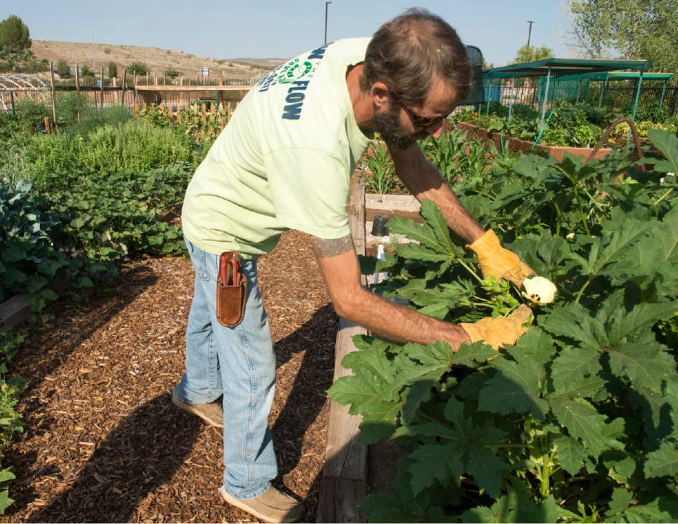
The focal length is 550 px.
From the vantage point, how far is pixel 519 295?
6.12ft

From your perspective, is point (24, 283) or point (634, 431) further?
point (24, 283)

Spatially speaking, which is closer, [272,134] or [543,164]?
[272,134]

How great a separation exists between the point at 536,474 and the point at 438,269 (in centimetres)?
75

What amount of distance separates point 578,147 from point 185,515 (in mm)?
9743

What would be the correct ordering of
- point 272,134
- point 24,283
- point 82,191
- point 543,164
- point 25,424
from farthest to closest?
point 82,191 > point 24,283 > point 25,424 > point 543,164 > point 272,134

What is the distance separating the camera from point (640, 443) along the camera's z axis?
1.46m

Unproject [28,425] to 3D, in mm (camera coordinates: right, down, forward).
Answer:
(-1697, 893, 2992)

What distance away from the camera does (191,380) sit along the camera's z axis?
3.00 metres

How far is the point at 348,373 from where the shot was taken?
10.4 ft

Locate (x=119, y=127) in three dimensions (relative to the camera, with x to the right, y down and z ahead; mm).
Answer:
(-4253, -2611, 10609)

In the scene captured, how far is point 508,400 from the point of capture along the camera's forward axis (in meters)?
1.26

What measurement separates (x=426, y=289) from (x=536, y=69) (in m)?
14.9

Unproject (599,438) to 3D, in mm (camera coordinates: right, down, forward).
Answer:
(591, 402, 1245)

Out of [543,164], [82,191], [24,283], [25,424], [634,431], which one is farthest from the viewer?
[82,191]

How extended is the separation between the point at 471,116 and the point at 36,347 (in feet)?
50.3

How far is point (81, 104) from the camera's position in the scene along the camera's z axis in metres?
14.1

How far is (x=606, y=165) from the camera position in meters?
2.16

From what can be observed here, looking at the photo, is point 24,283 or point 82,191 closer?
point 24,283

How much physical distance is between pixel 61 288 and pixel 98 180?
3.03 meters

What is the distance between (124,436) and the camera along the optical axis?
301 centimetres

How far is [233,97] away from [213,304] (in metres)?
27.1

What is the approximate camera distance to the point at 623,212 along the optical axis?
1.81 meters
